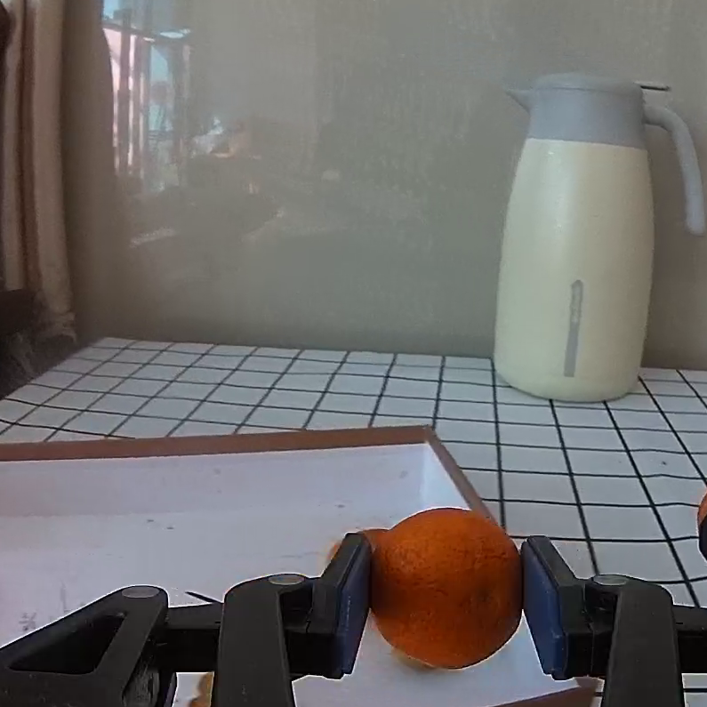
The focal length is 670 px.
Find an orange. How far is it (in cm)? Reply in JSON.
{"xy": [445, 577], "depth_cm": 13.3}
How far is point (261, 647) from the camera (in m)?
0.080
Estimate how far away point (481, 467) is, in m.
0.438
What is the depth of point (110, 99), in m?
0.616
